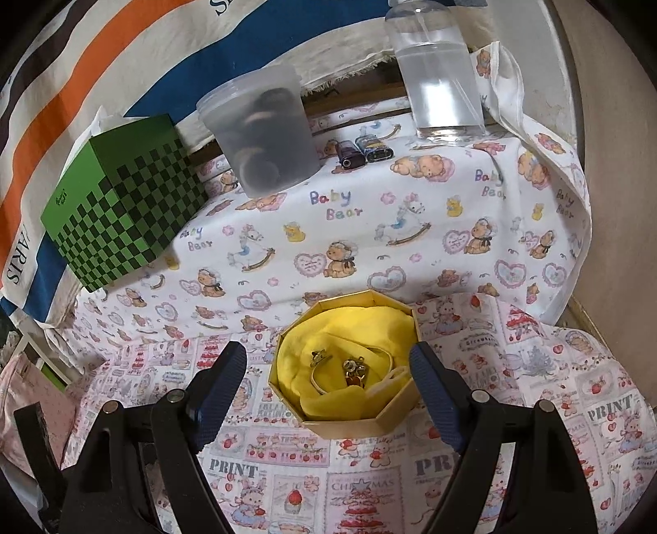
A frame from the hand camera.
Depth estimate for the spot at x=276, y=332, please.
Looks like 269 millimeters.
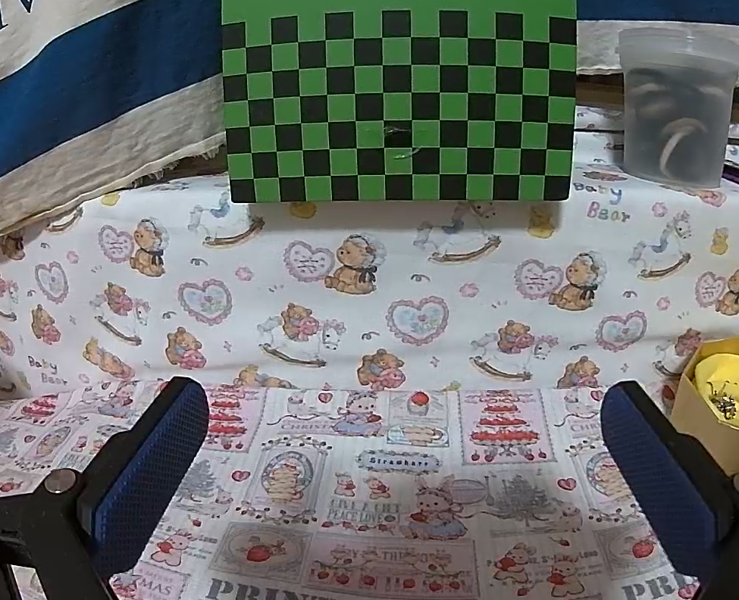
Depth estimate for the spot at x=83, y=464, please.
Looks like 236 millimeters.
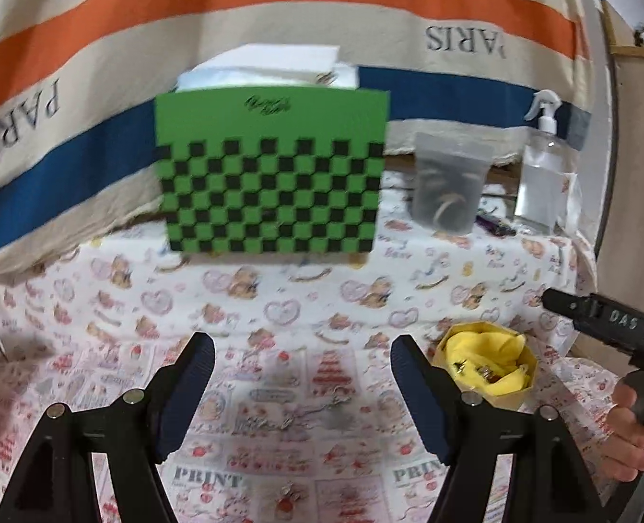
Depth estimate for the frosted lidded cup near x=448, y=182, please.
Looks like 286 millimeters.
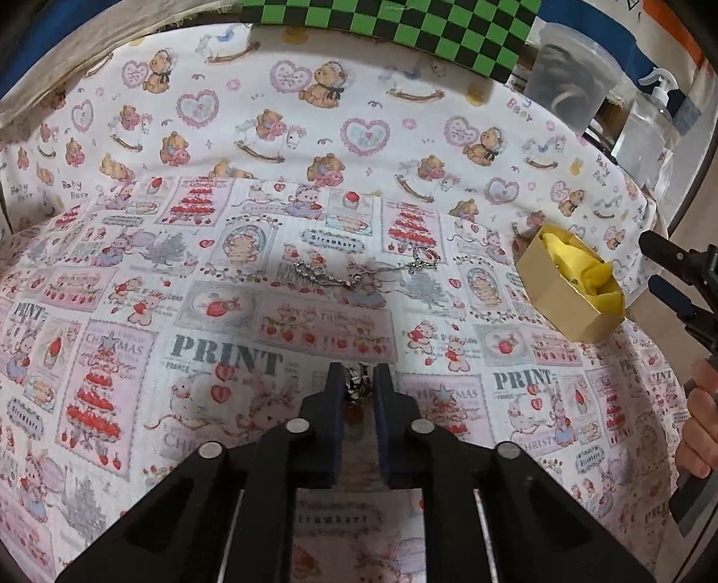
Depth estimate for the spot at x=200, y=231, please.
Looks like 172 millimeters.
